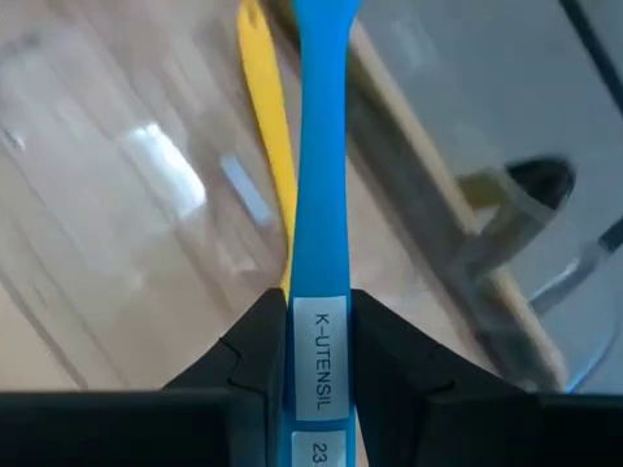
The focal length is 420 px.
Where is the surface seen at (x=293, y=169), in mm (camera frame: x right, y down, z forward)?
(-10, -36, 236)

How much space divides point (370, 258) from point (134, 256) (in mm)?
126

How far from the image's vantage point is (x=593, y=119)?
3.620ft

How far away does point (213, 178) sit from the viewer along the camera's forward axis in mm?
218

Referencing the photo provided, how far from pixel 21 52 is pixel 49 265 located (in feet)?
0.34

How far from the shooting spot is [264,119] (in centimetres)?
22.0

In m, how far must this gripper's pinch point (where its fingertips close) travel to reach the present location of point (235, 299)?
0.12

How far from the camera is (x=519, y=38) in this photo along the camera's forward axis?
100.3 centimetres

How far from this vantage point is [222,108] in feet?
0.73

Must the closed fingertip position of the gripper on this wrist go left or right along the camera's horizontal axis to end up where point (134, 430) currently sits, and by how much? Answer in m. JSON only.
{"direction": "left", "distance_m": 0.016}

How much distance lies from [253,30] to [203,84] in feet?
0.13

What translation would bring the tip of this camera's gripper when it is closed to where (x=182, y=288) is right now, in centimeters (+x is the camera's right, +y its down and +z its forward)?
(-6.7, 0.9, 10.0)

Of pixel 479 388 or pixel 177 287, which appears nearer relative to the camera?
pixel 479 388

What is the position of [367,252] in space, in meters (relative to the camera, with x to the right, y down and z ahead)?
(0.031, 0.011, 0.240)

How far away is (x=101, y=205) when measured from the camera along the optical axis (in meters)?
0.20

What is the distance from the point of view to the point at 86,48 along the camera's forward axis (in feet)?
0.66

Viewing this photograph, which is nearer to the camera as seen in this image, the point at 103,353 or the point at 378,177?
the point at 103,353

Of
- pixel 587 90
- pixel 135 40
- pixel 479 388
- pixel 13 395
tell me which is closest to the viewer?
pixel 13 395

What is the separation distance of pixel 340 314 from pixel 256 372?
33mm

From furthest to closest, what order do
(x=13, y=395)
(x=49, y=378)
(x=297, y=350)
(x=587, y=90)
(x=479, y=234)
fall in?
1. (x=587, y=90)
2. (x=479, y=234)
3. (x=49, y=378)
4. (x=297, y=350)
5. (x=13, y=395)

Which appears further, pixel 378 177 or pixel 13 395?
pixel 378 177

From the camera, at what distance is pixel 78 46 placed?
7.93 inches

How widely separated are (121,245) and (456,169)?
0.625 ft

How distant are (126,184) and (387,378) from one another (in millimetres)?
176

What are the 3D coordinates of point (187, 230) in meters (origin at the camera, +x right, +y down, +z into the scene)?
(-0.064, -0.002, 0.213)

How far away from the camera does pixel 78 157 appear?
0.20m

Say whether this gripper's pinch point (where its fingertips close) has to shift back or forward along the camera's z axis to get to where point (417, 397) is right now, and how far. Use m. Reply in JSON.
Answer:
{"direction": "back", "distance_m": 0.047}
